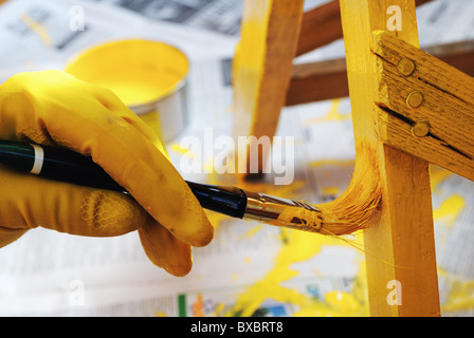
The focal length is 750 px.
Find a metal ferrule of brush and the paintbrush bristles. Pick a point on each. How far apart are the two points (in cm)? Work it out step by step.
Metal ferrule of brush: pixel (269, 206), depth ≈ 37.6 cm
Paintbrush bristles: pixel (344, 206), depth ≈ 38.6 cm
Offset across the image ≈ 3.9 cm
Depth offset = 38.6 - 37.6 = 1.0 cm
Straight-line distance = sqrt(offset across the image^2 + depth offset^2) = sqrt(3.9^2 + 1.0^2) = 4.0 cm
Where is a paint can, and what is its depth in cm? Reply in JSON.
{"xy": [141, 79], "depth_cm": 67.8}
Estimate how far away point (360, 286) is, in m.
0.51
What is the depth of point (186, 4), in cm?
78.6
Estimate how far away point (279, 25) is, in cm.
46.2
